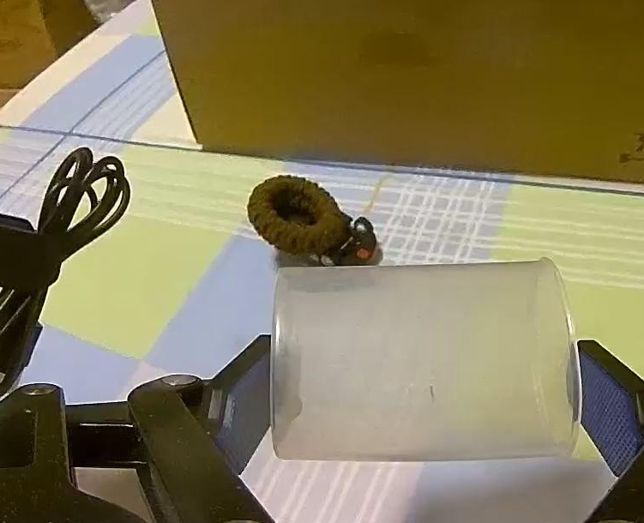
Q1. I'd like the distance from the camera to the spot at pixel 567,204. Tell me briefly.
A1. The camera is 33.8 cm from the spot at pixel 567,204.

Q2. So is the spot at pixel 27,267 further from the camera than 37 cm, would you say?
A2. No

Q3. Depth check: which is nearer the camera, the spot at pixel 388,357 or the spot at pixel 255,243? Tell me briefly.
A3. Pretty sure it's the spot at pixel 388,357.

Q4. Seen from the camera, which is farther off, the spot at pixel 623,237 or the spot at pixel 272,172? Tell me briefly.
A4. I think the spot at pixel 272,172.

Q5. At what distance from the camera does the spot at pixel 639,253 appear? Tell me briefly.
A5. Estimated at 30.1 cm.

